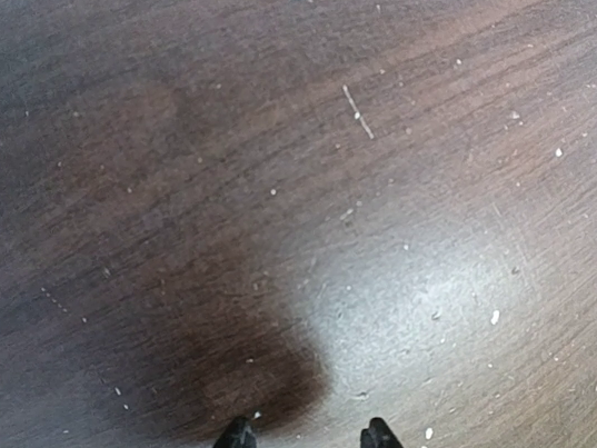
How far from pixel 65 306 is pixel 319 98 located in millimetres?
100

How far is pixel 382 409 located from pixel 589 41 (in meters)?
0.193

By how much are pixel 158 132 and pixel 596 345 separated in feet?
0.683

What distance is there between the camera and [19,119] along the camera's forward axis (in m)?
0.092

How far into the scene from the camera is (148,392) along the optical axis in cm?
10.2

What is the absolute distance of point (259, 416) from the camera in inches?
4.28

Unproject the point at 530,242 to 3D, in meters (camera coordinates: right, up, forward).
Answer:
(0.089, -0.006, 0.125)

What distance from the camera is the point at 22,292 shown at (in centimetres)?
9.4

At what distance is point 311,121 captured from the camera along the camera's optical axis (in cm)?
10.8

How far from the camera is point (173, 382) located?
4.08 inches

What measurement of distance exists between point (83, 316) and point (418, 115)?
4.83 inches

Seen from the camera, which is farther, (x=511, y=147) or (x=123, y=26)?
(x=511, y=147)

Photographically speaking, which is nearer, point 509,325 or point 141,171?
point 141,171

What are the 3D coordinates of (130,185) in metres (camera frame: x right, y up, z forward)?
(-0.048, 0.011, 0.100)

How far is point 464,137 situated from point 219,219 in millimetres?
85

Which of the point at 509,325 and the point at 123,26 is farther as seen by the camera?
the point at 509,325

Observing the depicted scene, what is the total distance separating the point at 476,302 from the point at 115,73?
0.463 ft

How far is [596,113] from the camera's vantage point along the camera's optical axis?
132 millimetres

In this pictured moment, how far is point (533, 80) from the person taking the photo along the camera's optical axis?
4.87 inches

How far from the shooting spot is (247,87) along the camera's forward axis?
4.12 inches

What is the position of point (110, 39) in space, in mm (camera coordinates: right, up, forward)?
(-58, 57, 97)
